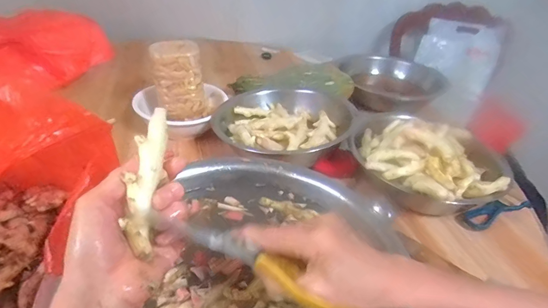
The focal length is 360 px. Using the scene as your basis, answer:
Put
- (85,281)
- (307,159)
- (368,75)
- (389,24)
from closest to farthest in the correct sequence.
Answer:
(85,281), (307,159), (368,75), (389,24)

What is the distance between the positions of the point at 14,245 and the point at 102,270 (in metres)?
0.26

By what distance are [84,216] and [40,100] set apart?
703 mm

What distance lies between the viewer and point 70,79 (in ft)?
2.91

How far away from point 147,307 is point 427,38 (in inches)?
44.38

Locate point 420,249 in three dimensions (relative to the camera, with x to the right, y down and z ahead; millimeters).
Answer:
(218, 141, 530)

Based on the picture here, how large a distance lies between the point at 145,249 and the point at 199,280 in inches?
4.45

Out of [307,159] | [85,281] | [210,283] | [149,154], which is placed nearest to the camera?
[85,281]

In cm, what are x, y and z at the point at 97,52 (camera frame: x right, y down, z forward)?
(-48.4, -27.8, 97.9)

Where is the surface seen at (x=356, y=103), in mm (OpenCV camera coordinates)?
(223, -137, 969)

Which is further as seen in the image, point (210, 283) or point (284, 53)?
point (284, 53)

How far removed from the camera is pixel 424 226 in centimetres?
59.0

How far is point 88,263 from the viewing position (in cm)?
26.5

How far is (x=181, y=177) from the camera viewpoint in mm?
485

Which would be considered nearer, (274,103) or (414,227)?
(414,227)

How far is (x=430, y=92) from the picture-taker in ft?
3.35

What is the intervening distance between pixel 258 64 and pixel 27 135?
0.90 meters

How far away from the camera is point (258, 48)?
4.039ft

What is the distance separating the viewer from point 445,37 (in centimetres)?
111.2

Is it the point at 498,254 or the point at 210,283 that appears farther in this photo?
the point at 498,254

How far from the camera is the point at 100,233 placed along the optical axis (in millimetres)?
275

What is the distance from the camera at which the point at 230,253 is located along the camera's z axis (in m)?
0.30

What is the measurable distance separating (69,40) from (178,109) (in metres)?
0.42
